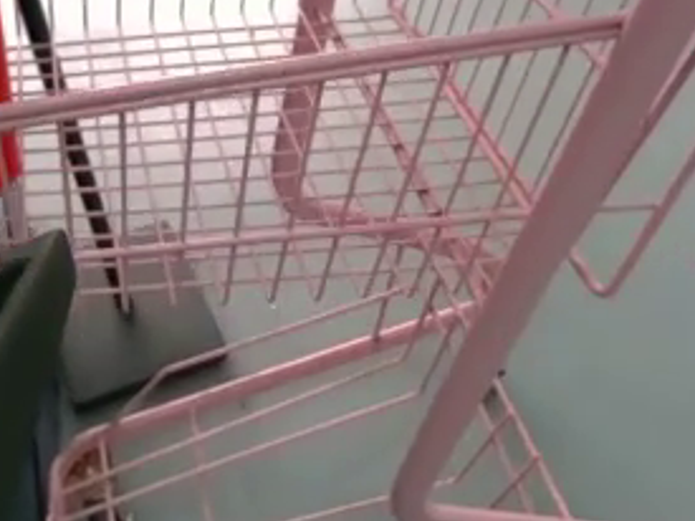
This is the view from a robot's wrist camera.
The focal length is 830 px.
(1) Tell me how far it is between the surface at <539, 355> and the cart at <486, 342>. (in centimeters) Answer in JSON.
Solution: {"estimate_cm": 78.3}
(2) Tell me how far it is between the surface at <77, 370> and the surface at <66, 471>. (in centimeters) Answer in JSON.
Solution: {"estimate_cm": 21.2}
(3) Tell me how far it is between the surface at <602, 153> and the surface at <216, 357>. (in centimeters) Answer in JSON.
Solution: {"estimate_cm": 83.5}
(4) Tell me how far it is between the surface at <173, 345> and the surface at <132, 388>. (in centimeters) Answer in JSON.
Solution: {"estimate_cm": 8.2}
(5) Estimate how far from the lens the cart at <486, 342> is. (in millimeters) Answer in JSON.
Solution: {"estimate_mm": 475}
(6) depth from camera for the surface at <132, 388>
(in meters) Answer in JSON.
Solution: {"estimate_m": 1.108}
